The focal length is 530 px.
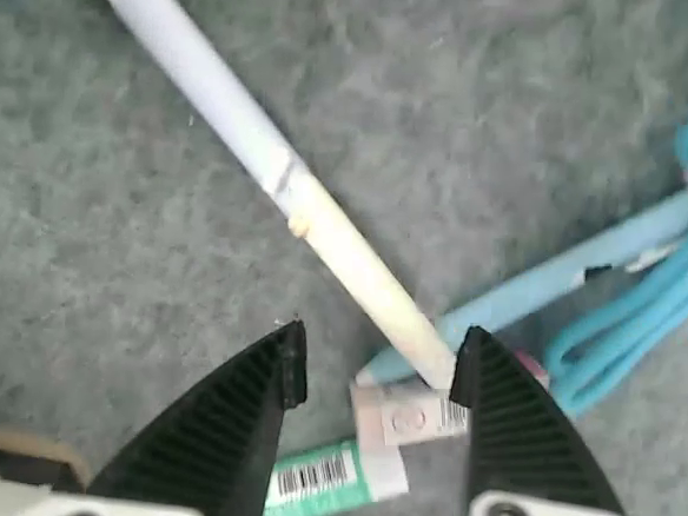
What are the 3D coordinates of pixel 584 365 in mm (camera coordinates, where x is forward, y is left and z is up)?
(158, -72, -32)

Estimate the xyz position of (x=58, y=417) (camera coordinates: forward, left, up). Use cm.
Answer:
(16.3, 8.7, -4.8)

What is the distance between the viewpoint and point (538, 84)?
0.14 m

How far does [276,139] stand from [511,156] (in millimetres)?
64

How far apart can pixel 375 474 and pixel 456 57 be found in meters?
0.12

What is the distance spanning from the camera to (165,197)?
14.2cm

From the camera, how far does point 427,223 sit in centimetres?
15.0

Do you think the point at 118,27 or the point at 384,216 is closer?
the point at 118,27

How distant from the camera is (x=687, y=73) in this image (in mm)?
140

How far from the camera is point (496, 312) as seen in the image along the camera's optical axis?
0.16 metres

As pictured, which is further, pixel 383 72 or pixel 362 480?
pixel 362 480

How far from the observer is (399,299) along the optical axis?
14.8 centimetres

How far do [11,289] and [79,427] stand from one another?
48 millimetres

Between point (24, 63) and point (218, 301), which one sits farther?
point (218, 301)

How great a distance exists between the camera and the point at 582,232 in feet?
0.51

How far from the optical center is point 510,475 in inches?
3.32

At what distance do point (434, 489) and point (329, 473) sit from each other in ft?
0.14
